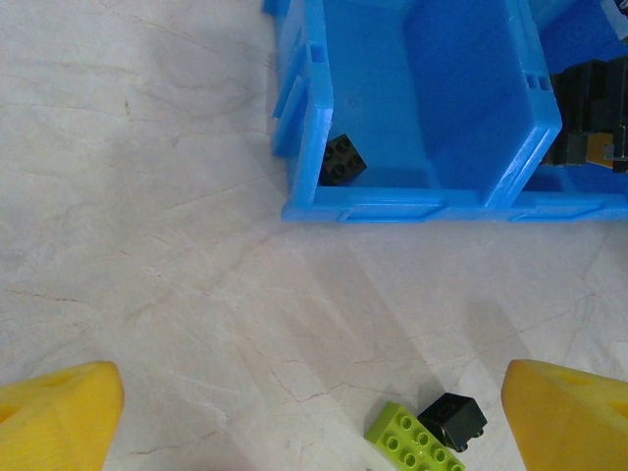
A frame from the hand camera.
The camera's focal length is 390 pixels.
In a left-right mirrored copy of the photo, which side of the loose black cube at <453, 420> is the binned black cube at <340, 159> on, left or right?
Right
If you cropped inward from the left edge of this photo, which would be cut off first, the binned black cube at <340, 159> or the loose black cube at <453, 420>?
The binned black cube
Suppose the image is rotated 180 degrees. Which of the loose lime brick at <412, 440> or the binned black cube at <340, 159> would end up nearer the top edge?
The loose lime brick
